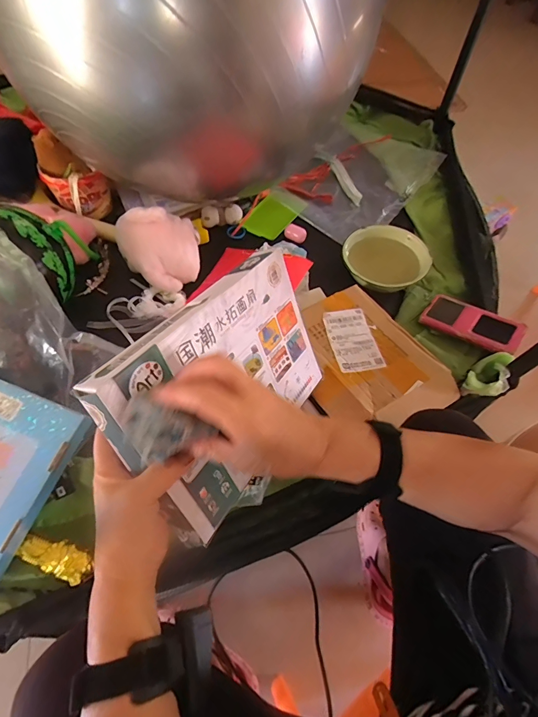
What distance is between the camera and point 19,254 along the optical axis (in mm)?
565

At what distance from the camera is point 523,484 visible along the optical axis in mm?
328

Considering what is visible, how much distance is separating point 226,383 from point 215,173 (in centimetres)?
57.3

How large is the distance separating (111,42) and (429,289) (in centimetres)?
67.8

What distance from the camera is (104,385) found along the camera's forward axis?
0.290 meters

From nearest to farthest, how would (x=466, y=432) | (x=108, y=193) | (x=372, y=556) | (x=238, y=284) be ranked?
(x=238, y=284) < (x=466, y=432) < (x=372, y=556) < (x=108, y=193)

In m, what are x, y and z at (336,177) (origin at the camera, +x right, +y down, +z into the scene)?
(0.174, -0.464, 0.959)

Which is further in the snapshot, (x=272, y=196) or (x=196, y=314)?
(x=272, y=196)

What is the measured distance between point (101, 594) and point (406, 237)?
775mm

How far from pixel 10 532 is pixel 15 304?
30.1cm

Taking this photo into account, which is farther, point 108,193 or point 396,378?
point 108,193

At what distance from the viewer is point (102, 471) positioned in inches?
12.81

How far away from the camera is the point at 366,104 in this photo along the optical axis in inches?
43.92

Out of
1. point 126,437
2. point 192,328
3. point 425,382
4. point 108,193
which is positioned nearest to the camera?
point 126,437

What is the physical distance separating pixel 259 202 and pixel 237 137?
23.8 centimetres

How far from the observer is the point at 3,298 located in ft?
1.727

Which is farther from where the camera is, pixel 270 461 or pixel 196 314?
pixel 196 314

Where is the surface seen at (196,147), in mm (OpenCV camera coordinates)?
(-129, -375, 664)

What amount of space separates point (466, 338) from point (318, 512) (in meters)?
0.400

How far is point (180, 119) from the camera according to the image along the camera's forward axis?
24.37 inches

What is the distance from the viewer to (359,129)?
106.2 centimetres

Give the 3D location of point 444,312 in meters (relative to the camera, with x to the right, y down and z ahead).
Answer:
(0.327, -0.085, 0.699)

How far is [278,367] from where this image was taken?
0.473m
